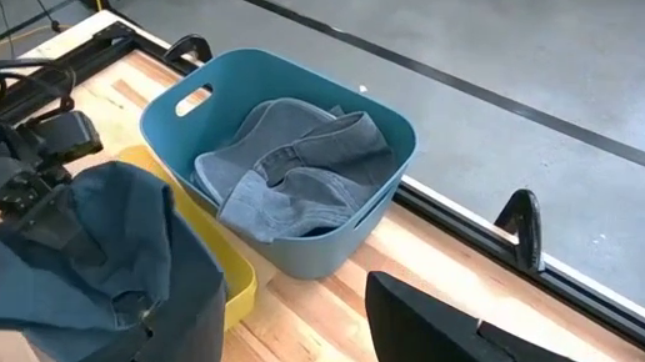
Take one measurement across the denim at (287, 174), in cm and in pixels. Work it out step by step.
True size ≈ 17.9 cm
Edge pixels: (229, 226), (360, 112)
Size in pixels = √((360 - 229)² + (226 - 112)²) = 174 px
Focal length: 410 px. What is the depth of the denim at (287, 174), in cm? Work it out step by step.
Distance = focal length · true size / size in pixels = 410 · 17.9 / 174 = 42.2 cm
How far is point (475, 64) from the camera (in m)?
1.943
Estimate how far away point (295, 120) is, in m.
0.480
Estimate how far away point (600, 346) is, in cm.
37.5
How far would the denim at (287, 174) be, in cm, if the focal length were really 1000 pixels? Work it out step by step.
Distance = focal length · true size / size in pixels = 1000 · 17.9 / 174 = 102.9 cm
